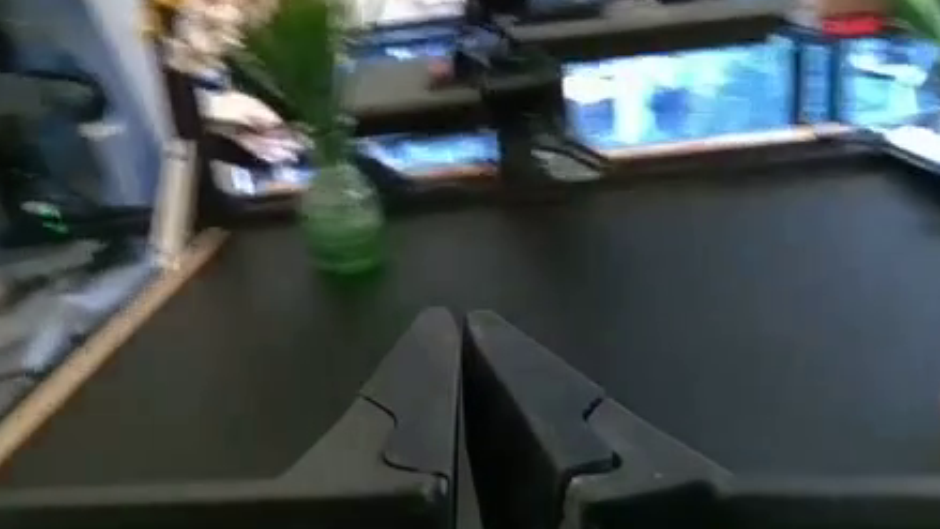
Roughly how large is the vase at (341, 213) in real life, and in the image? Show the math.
Physical span ≈ 13.1 cm
Edges: (341, 127), (341, 275)
Span in the image = 275 − 127 = 148 px
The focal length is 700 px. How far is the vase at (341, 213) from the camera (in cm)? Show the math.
Distance = focal length × physical span ÷ span in the image = 700 × 13.1 ÷ 148 = 62.0 cm
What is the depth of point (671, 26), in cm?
102.4
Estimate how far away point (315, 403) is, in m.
0.44
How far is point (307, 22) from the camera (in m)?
0.52
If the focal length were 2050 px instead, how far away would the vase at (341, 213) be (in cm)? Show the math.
Distance = focal length × physical span ÷ span in the image = 2050 × 13.1 ÷ 148 = 181.5 cm
